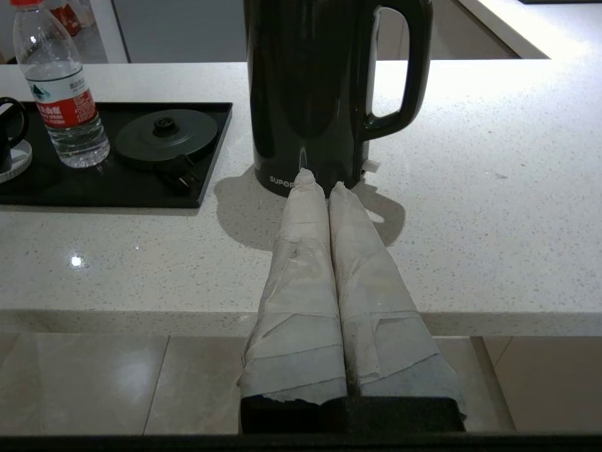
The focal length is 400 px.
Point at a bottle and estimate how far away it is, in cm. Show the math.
Location: (48, 58)
Opposite edges: (32, 91), (82, 69)
Apparent size = √((82 − 32)² + (91 − 69)²) = 55 px
Real size ≈ 6.0 cm
Distance = focal length × real size ÷ apparent size = 400 × 6.0 ÷ 55 = 43.6 cm
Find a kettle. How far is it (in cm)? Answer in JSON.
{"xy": [310, 36], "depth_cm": 35.0}
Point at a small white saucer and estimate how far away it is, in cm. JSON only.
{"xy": [21, 152], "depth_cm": 52.0}
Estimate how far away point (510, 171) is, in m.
0.497
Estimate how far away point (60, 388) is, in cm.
117.2
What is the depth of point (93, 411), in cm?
112.7
